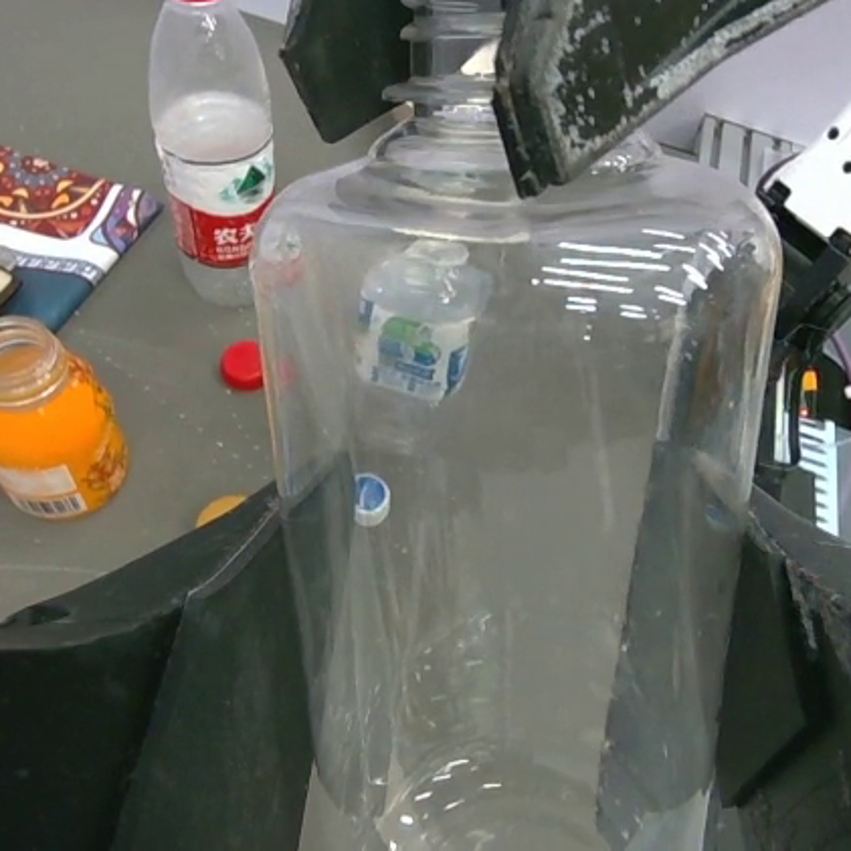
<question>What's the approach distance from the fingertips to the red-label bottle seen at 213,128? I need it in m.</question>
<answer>0.284</answer>
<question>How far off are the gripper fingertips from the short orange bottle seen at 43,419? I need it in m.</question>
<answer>0.305</answer>
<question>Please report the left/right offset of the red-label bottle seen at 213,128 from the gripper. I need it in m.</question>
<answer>0.161 to the left</answer>
